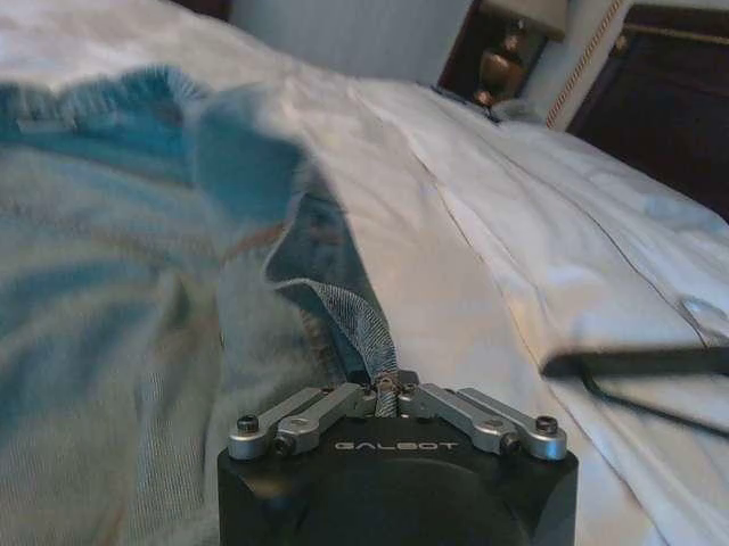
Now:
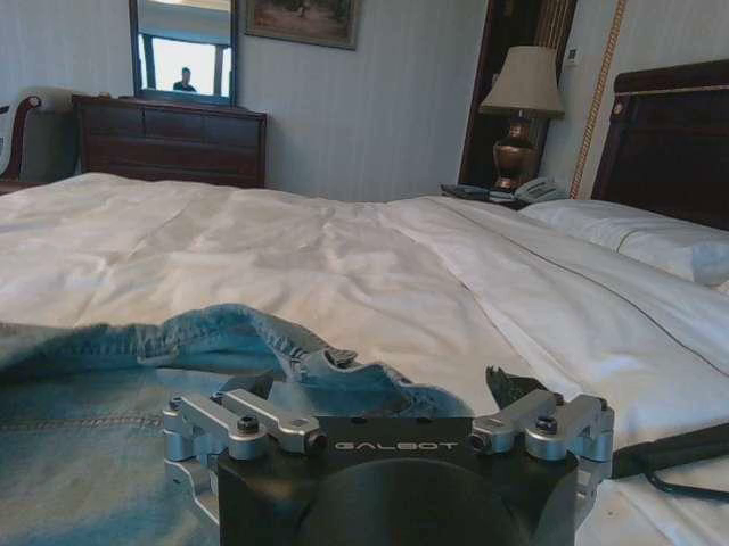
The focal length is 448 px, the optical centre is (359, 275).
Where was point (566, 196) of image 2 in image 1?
[543, 124]
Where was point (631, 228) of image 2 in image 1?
[597, 166]
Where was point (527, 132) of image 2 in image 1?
[521, 47]
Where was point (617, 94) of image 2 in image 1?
[625, 26]
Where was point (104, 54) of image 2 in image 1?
out of view
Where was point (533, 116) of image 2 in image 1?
[533, 30]
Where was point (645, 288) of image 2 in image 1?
[609, 213]
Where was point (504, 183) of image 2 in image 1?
[482, 96]
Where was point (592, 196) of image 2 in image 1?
[568, 130]
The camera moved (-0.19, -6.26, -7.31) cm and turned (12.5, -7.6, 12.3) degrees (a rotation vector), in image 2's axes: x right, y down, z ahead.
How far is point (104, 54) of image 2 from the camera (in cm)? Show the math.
Match in image 1: out of view, so can't triangulate
Estimated depth ≈ 304.7 cm
